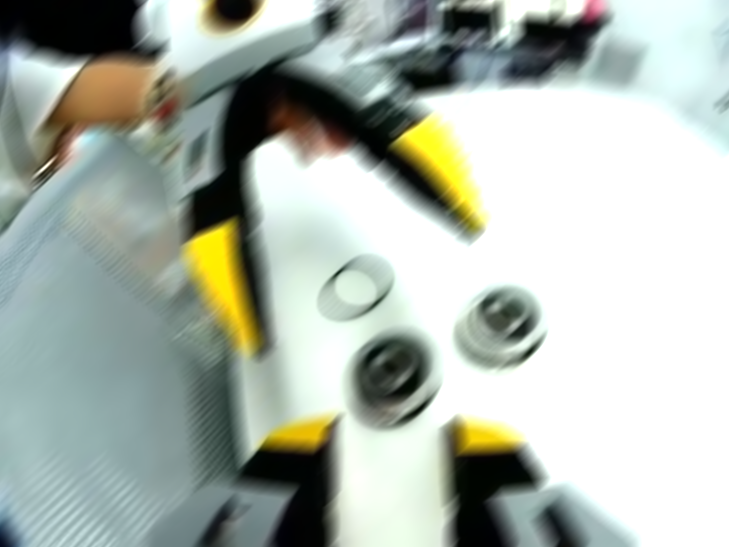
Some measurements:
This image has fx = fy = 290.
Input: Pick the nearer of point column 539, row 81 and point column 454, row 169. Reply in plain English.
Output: Point column 454, row 169 sits closer.
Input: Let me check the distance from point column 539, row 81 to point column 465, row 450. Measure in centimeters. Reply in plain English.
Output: ~227.2 cm
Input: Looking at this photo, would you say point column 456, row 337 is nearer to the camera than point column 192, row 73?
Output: no
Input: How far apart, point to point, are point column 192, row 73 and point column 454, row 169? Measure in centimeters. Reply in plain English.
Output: I get 12.3 cm.
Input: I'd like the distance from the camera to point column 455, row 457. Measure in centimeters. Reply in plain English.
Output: 7.6 cm, roughly.
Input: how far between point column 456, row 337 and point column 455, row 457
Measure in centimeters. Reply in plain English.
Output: I'd say 8.2 cm.
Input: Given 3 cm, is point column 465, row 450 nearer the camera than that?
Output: no
